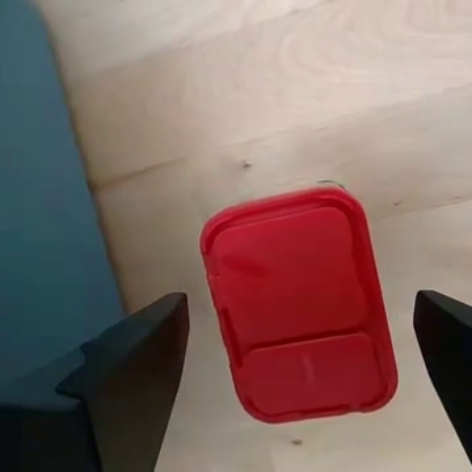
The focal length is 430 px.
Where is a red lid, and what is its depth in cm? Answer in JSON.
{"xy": [286, 248], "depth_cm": 12.4}
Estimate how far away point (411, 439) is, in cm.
21.2
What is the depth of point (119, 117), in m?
0.208
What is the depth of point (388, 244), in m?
0.198
